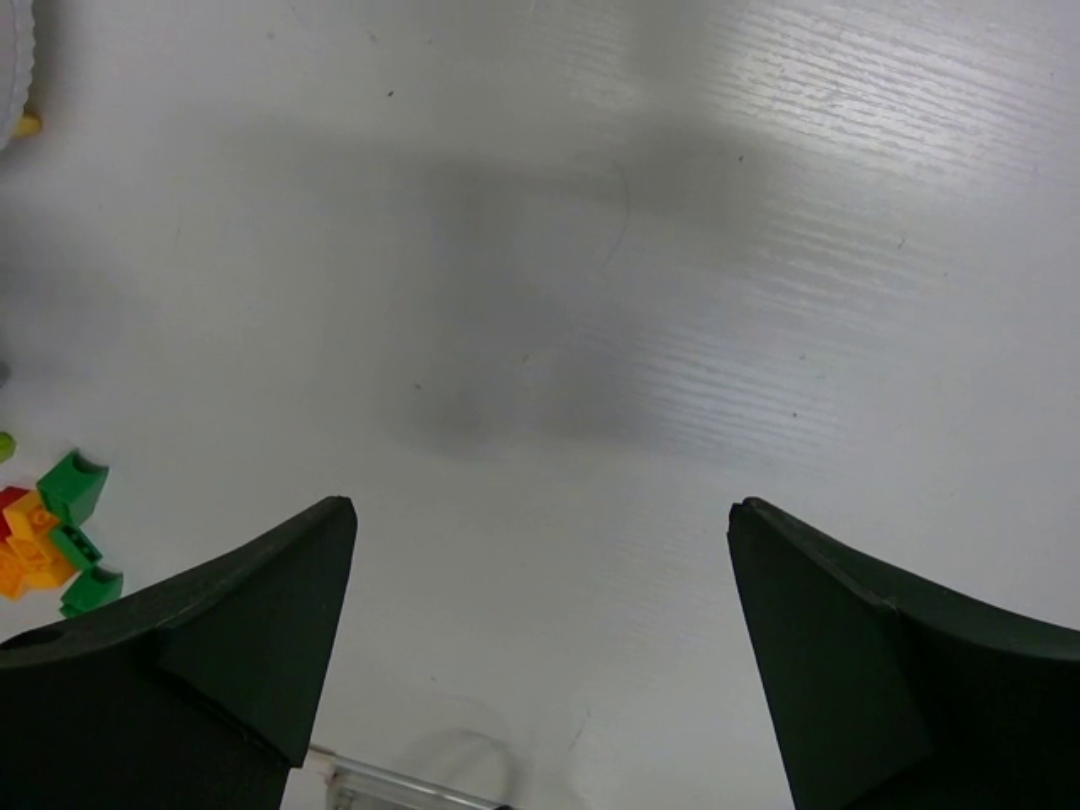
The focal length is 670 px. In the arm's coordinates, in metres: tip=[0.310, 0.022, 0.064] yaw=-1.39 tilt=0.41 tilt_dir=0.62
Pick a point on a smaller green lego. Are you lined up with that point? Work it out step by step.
Smaller green lego: pixel (98, 586)
Where the gripper would land: (586, 363)
Error right in the image ≈ -0.224 m
Error up in the image ≈ -0.126 m
Image right, in the arm's axes = (cos(yaw), sin(yaw)) = (cos(-1.39), sin(-1.39)) = (0.180, -0.984)
Image up, in the arm's axes = (-sin(yaw), cos(yaw)) = (0.984, 0.180)
Move = error right * image right + error up * image up = -0.224 * (0.180, -0.984) + (-0.126) * (0.984, 0.180) = (-0.164, 0.198) m
New position = tip + move = (0.310, 0.022) + (-0.164, 0.198) = (0.146, 0.220) m
Distance to move = sqrt((-0.164)^2 + 0.198^2) = 0.257 m
Lined up (within 0.02 m)? 0.257 >= 0.02, so no
